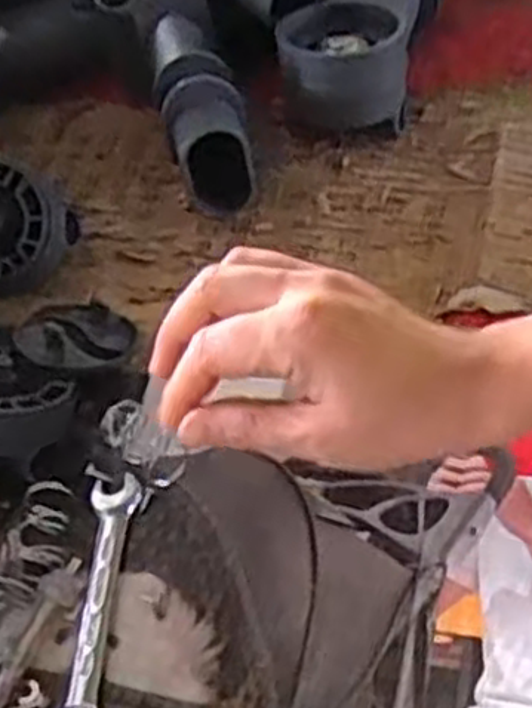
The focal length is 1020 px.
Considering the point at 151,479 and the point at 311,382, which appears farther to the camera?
the point at 151,479

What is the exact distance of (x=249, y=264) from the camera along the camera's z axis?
0.383 m

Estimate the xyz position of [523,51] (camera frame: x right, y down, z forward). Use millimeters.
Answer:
(146, -170, 583)

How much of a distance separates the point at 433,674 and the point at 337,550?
0.066 m

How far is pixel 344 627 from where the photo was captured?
0.397 meters

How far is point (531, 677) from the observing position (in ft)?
1.206

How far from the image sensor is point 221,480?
1.442 feet

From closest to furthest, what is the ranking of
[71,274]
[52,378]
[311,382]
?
1. [311,382]
2. [52,378]
3. [71,274]

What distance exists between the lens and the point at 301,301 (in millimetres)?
360

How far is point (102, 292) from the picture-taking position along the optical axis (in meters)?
0.529

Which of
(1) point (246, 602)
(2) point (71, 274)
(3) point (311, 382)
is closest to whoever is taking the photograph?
(3) point (311, 382)

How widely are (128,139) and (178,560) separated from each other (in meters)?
0.269

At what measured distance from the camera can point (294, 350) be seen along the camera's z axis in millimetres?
356

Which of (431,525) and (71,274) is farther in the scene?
(71,274)

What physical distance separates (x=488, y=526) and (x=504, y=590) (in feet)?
0.094

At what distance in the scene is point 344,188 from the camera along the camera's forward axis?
537 mm

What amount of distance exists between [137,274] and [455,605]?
24.0 centimetres

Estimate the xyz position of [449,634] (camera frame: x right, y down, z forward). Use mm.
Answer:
(71, 109, 386)

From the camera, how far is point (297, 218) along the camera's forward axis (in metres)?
0.531

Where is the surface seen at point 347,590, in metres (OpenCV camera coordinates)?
(0.033, 0.096, 0.407)

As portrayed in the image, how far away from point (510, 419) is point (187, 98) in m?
0.242

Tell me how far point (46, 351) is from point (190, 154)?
12.0cm
